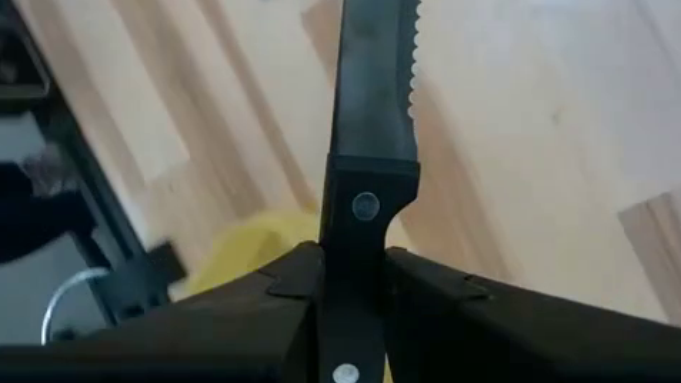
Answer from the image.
Comparing how far the surface at (x=153, y=39) and the surface at (x=656, y=59) are from the camera, the nearer is the surface at (x=656, y=59).
Comparing how far the surface at (x=30, y=37) and the surface at (x=594, y=119) are from the camera, the nearer is the surface at (x=594, y=119).
As the crow flies, the surface at (x=656, y=59) to the surface at (x=57, y=113) is thirty centimetres.
Measured from the camera, the surface at (x=57, y=113) is twenty-five centimetres away.
